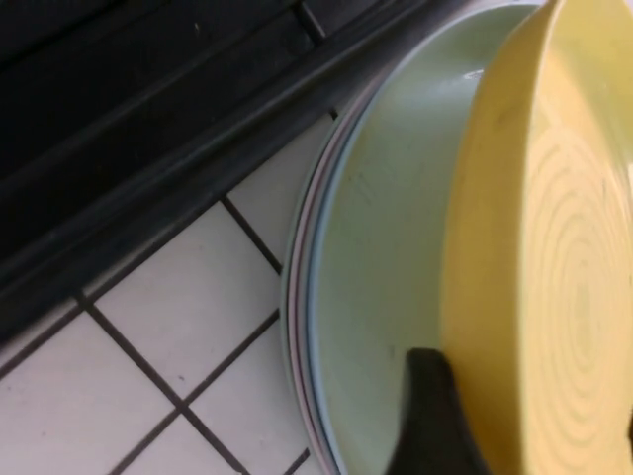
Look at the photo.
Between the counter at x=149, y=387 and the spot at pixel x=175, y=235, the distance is 0.054 m.
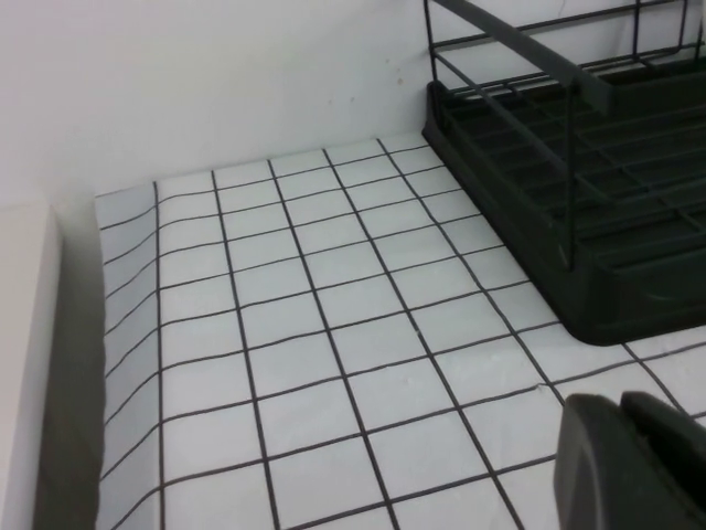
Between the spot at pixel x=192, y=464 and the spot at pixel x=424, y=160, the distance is 0.359 m.
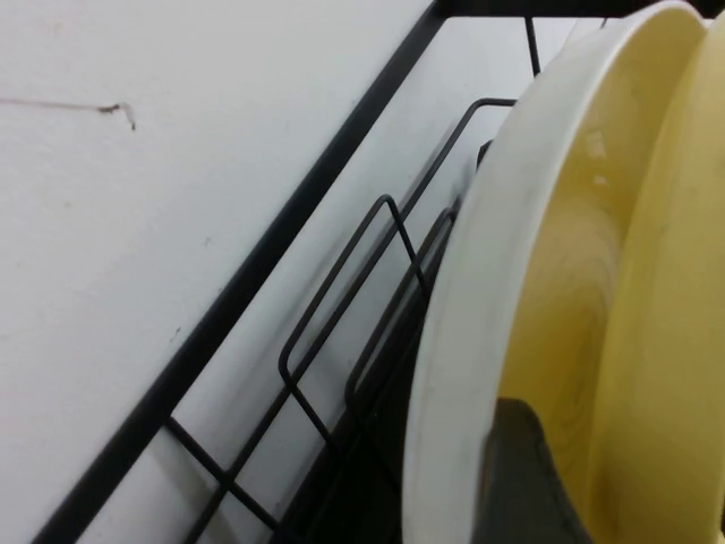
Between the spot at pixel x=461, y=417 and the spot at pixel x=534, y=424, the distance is 0.011 m.
